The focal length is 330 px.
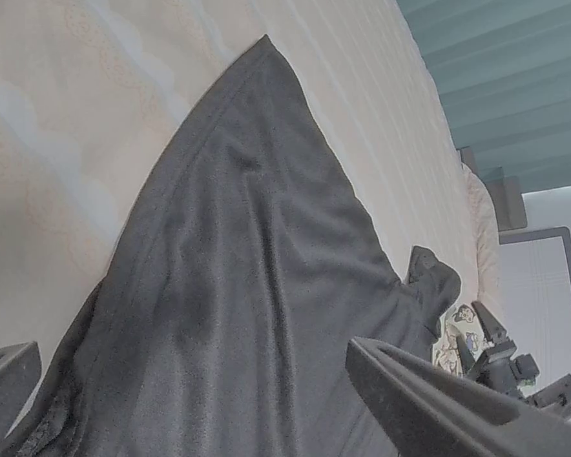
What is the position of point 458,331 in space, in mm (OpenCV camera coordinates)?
(378, 223, 712)

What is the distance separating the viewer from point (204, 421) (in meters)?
0.165

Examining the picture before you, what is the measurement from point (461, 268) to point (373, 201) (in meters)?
0.744

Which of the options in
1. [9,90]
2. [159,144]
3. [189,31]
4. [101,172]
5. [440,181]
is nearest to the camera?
[9,90]

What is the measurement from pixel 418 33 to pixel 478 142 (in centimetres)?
66.2

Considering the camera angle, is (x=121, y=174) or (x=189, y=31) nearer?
(x=121, y=174)

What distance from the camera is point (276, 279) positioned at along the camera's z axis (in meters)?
0.219

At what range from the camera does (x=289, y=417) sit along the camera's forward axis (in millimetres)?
229

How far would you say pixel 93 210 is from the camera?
130 millimetres

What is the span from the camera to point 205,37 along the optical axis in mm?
200

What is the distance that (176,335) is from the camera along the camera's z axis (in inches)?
6.11

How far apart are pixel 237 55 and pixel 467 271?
3.653ft

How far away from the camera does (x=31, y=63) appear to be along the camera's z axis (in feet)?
0.344

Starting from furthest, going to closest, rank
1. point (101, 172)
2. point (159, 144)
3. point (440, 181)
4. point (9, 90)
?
point (440, 181) > point (159, 144) > point (101, 172) > point (9, 90)

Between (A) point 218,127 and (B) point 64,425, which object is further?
(A) point 218,127

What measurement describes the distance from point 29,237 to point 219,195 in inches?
4.12

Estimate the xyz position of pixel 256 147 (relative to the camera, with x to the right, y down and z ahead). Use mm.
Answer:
(-18, -53, 217)

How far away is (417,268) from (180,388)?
0.434 metres

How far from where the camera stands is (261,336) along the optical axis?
0.207 m

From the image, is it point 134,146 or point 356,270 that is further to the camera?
point 356,270

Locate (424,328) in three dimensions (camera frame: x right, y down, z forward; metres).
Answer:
(0.213, 0.151, 0.510)

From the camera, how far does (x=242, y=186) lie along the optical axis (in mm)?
202

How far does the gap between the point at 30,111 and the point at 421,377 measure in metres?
0.163
